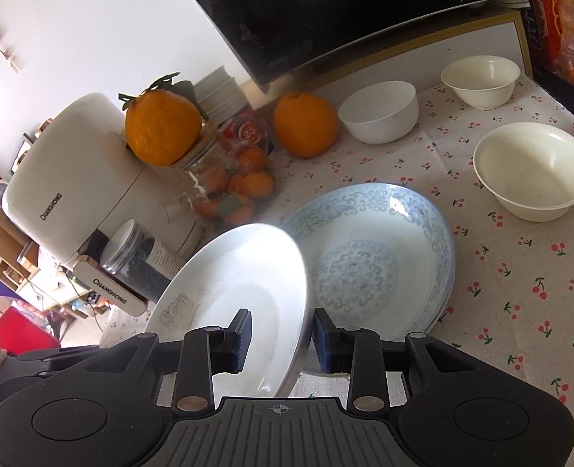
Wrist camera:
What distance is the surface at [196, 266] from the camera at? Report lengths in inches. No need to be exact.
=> 9 inches
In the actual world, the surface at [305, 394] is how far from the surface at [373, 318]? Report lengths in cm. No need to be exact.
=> 8 centimeters
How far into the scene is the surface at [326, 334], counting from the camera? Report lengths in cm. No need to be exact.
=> 10 centimeters
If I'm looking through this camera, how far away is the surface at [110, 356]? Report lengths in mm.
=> 69 millimeters
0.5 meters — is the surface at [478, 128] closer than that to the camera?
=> yep
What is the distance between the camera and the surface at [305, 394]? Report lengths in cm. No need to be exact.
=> 21 centimeters
